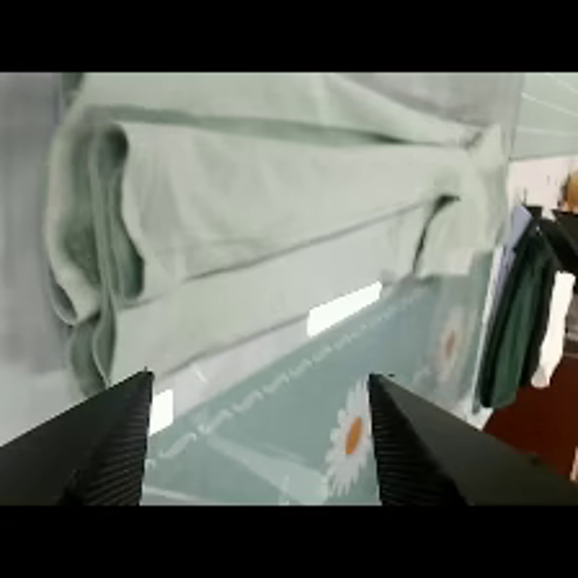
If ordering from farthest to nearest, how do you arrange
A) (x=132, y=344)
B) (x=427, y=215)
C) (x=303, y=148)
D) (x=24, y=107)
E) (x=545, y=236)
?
1. (x=545, y=236)
2. (x=427, y=215)
3. (x=303, y=148)
4. (x=132, y=344)
5. (x=24, y=107)

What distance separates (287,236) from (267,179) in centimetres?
4.6

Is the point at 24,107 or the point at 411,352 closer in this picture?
the point at 24,107

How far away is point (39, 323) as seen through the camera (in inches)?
9.77

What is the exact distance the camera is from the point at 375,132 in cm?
47.6

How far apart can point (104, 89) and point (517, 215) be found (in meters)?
0.86

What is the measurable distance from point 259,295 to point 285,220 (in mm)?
51

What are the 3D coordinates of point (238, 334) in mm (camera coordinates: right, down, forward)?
(-18, 21, 371)

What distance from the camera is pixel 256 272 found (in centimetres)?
37.5

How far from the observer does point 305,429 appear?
0.48 metres

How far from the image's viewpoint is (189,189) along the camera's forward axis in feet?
1.01

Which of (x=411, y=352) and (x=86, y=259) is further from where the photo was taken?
(x=411, y=352)

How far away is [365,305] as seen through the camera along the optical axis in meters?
0.53

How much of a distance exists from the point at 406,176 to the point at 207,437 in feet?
1.00

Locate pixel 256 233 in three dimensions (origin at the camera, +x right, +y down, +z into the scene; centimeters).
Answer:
(-0.8, -3.9, 36.6)

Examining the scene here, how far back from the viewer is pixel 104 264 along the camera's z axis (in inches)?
10.17

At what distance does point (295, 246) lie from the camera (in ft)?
1.33

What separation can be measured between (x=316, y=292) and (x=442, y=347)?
1.217 ft

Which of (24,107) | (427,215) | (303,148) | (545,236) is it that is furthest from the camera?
(545,236)

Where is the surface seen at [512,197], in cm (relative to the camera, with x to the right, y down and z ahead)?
(35.9, -15.1, 91.7)

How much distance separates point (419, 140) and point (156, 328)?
349 millimetres

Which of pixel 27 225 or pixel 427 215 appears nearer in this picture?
pixel 27 225

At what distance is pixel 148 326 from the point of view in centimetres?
30.3
